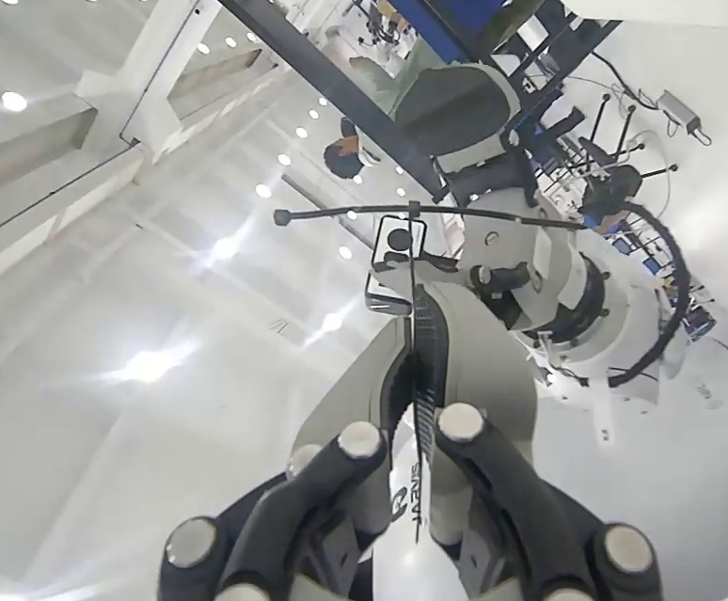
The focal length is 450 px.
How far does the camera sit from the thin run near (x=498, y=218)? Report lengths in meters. 0.227 m
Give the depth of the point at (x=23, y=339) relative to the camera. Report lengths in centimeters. 324.3 cm
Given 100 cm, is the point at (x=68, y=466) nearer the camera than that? no
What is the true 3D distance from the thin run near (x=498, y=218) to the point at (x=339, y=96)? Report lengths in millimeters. 1169 mm
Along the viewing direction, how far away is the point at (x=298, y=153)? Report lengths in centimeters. 621.0 cm
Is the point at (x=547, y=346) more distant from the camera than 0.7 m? no
